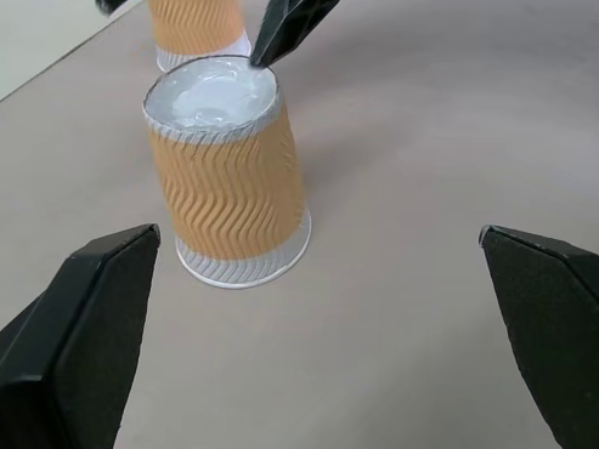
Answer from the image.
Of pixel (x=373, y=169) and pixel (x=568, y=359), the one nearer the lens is pixel (x=568, y=359).
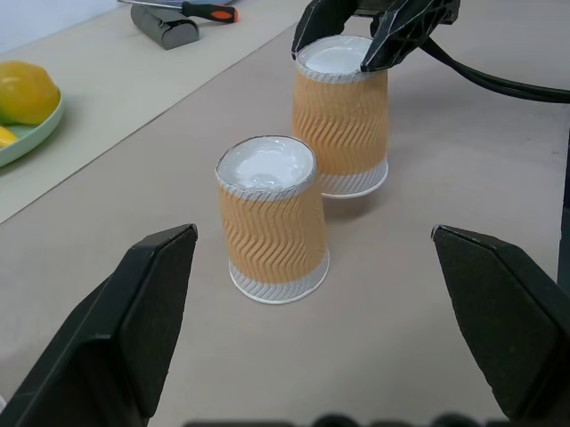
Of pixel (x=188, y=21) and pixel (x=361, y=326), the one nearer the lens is pixel (x=361, y=326).
